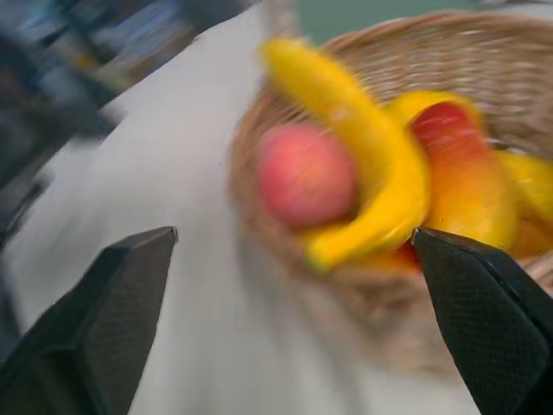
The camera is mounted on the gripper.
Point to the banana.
column 363, row 147

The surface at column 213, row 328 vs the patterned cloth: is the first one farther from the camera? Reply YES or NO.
No patterned cloth visible

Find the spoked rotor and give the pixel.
Not found

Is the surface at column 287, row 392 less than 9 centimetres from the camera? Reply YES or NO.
NO

